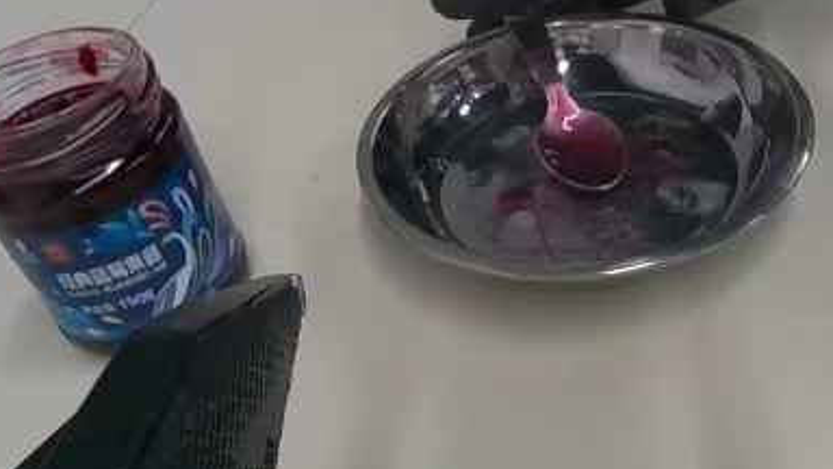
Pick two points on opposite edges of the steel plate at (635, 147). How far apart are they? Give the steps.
Actual span ≈ 13.2 cm
Edge pixels: (356, 159), (811, 140)
Apparent span = √((811 − 356)² + (159 − 140)²) = 455 px
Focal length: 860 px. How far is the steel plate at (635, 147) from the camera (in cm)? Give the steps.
Depth = focal length × actual span / apparent span = 860 × 13.2 / 455 = 24.9 cm
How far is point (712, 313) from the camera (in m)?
0.228
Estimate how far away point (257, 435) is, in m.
0.087
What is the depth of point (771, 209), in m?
0.222
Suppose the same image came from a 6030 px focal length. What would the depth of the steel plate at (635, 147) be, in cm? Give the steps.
Depth = focal length × actual span / apparent span = 6030 × 13.2 / 455 = 174.9 cm
